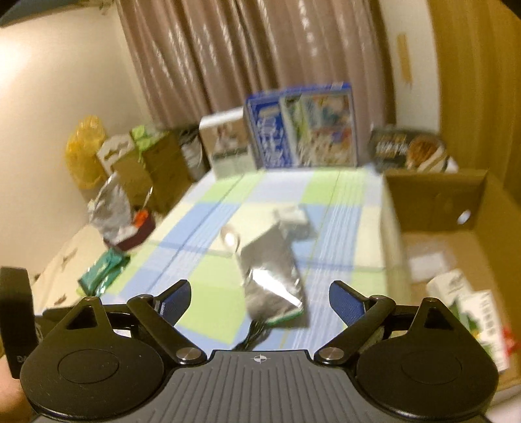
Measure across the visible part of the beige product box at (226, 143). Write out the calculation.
Real span ~ 13.1 cm
Edge pixels: (205, 149), (249, 138)
Span in the image = sqrt((249 - 205)**2 + (149 - 138)**2) = 45 px
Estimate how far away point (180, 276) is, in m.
0.46
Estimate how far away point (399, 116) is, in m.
1.09
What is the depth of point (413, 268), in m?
0.33
